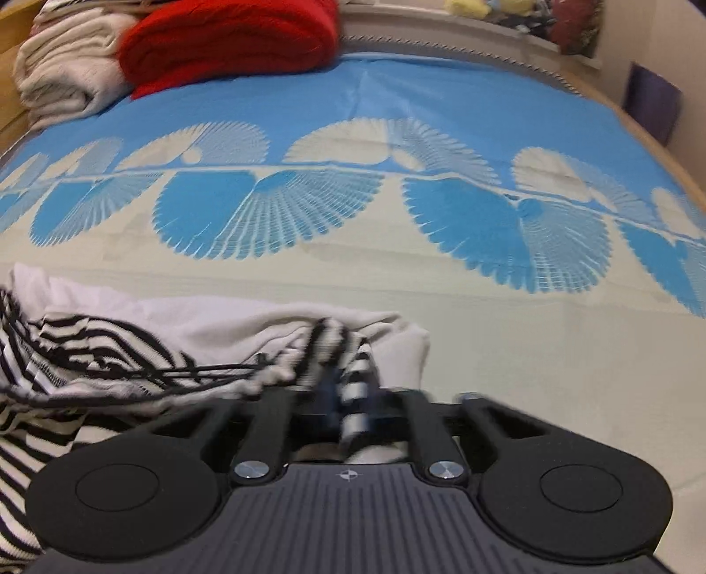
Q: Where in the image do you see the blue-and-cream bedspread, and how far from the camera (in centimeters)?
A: (x=397, y=97), 52.7cm
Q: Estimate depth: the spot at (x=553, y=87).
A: 70.6cm.
